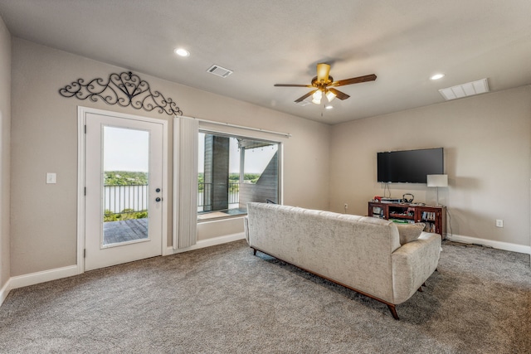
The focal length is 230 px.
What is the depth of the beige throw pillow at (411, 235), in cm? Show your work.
Opposite edges: (396, 225), (425, 225)
True span: about 26.8 cm
Span in the image = 425 - 396 = 29 px
Depth = focal length * true span / span in the image = 230 * 26.8 / 29 = 212.6 cm
